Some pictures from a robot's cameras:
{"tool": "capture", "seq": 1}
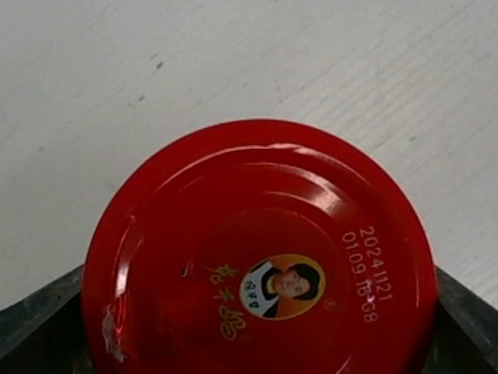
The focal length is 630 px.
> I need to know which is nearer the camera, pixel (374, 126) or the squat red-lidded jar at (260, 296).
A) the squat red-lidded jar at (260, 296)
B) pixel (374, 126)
A) the squat red-lidded jar at (260, 296)
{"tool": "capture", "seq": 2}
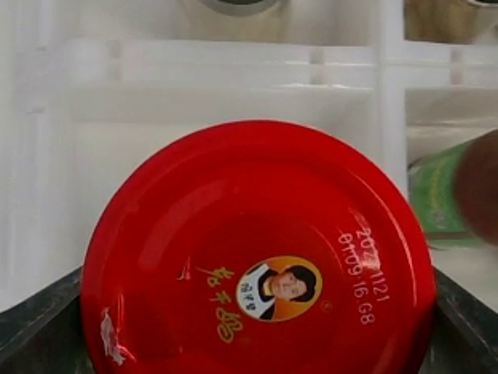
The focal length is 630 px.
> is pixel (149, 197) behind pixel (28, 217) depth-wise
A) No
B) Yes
A) No
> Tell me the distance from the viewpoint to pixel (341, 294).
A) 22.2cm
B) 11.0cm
B) 11.0cm
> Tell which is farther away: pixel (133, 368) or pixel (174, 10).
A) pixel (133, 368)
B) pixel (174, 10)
B) pixel (174, 10)
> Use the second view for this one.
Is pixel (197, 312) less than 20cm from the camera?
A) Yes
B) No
A) Yes
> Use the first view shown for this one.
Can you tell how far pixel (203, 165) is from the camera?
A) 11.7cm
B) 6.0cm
A) 11.7cm
